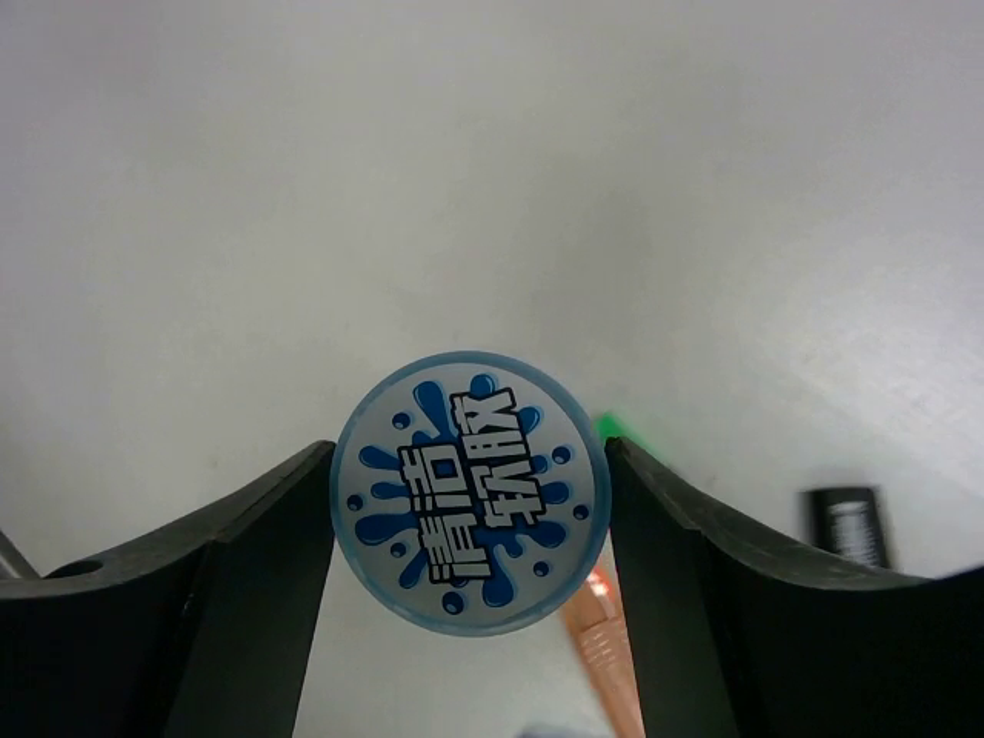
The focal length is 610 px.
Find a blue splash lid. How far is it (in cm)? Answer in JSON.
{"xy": [472, 488], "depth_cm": 12.9}
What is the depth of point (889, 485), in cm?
22.2
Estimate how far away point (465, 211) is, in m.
0.28
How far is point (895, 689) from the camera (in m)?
0.05
